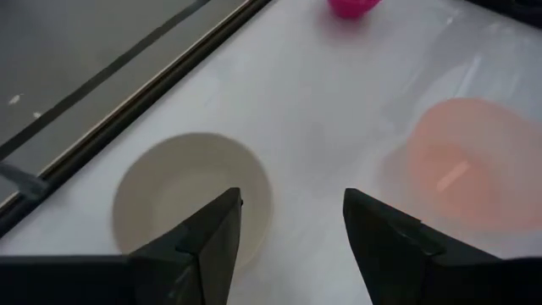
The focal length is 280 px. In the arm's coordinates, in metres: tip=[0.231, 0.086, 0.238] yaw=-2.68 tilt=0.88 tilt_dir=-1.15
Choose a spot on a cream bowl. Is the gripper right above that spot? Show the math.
Cream bowl: at (190, 199)
Spot straight below the gripper: (272, 278)
Gap right in the picture ≈ -0.110 m
Gap up in the picture ≈ 0.096 m
Picture right, in the arm's axes = (cos(yaw), sin(yaw)) = (cos(-2.68), sin(-2.68)) = (-0.895, -0.445)
Picture up, in the arm's axes = (-sin(yaw), cos(yaw)) = (0.445, -0.895)
Move = gap right × picture right + gap up × picture up = -0.110 × (-0.895, -0.445) + 0.096 × (0.445, -0.895) = (0.141, -0.037) m
Target = tip + move = (0.231, 0.086) + (0.141, -0.037) = (0.372, 0.049) m
Length of the move = √(0.141² + (-0.037)²) = 0.146 m
Lined up (within 0.02 m)? 0.146 ≥ 0.02, so no
